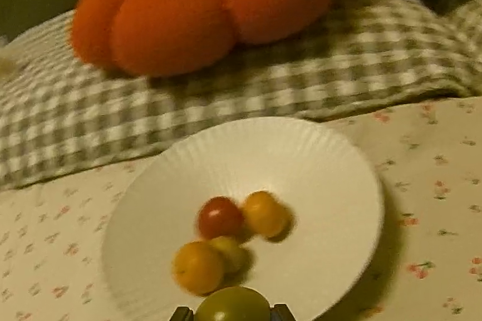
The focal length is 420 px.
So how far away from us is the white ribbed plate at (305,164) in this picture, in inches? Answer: 12.7 in
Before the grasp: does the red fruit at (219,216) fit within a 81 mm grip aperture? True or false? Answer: true
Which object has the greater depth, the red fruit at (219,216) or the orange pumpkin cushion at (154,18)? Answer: the orange pumpkin cushion
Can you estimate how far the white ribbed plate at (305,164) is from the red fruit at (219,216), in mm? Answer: 81 mm
